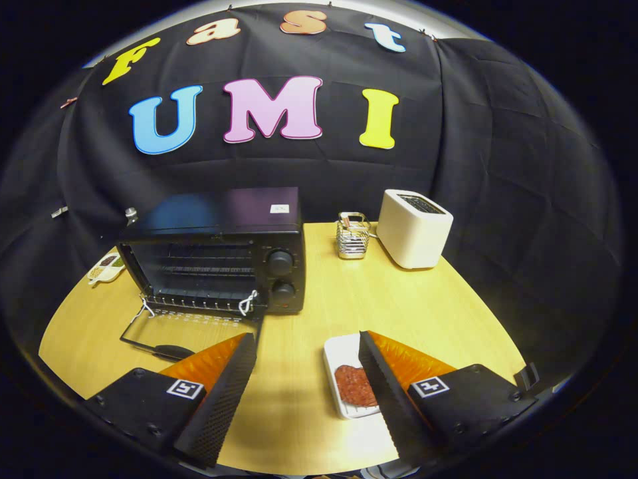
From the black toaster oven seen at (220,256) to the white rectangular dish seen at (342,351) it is fourteen inches.
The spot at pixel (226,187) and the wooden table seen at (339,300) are twenty-five inches apart.
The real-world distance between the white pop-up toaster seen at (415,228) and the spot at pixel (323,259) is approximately nine inches.
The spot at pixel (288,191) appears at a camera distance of eighteen inches.
